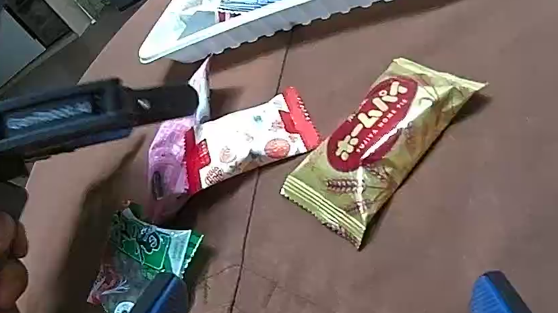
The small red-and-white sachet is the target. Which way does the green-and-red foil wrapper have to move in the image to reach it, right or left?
Right.
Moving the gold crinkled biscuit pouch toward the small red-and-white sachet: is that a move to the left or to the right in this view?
Left.
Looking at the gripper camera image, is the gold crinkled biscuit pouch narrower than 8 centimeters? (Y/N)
Y.
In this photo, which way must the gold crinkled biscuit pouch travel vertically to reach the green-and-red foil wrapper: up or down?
Down.
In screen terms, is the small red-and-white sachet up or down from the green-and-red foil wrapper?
Up.
